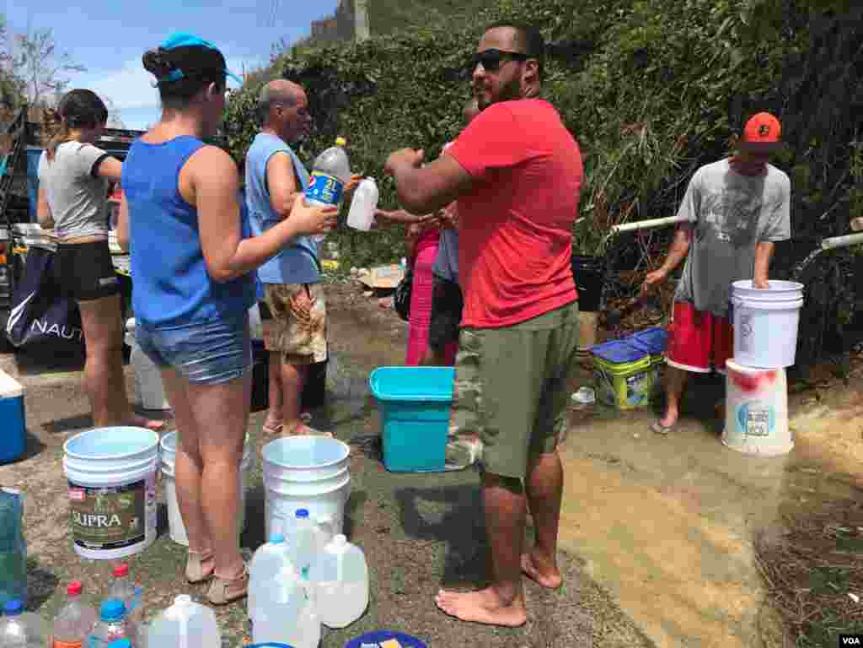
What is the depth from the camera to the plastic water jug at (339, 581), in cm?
278.7
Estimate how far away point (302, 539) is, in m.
2.89
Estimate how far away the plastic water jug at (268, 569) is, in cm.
265.0
